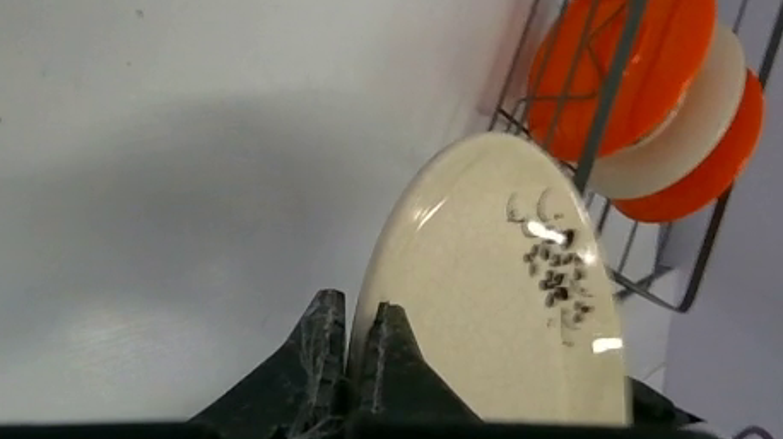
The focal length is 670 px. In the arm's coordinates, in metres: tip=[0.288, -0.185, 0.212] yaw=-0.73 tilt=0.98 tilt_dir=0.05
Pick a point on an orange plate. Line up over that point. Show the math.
Orange plate: at (729, 156)
Where the gripper would land: (37, 194)
Error right in the picture ≈ 0.432 m
Error up in the picture ≈ -0.011 m (measured in the arm's xy plane; from this camera angle, the point appears above the landing spot)
Picture right, in the arm's axes = (cos(yaw), sin(yaw)) = (cos(-0.73), sin(-0.73)) = (0.745, -0.667)
Picture up, in the arm's axes = (-sin(yaw), cos(yaw)) = (0.667, 0.745)
Move = error right × picture right + error up × picture up = 0.432 × (0.745, -0.667) + (-0.011) × (0.667, 0.745) = (0.315, -0.296) m
New position = tip + move = (0.288, -0.185) + (0.315, -0.296) = (0.603, -0.481) m
Distance to move = √(0.315² + (-0.296)²) = 0.432 m
Lined up before moving (within 0.02 m)? 0.432 ≥ 0.02, so no
